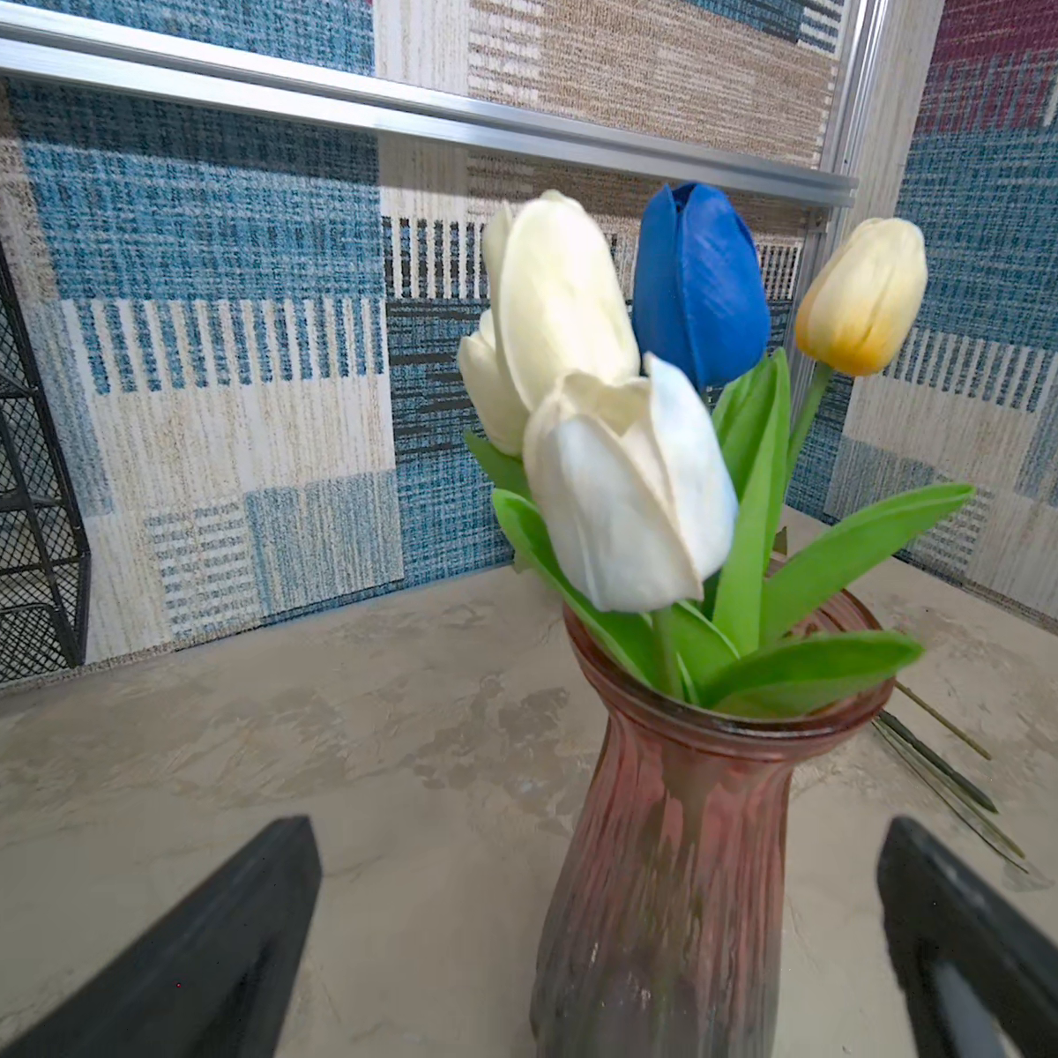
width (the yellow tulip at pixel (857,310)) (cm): 3.1
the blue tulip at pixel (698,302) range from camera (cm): 12.9
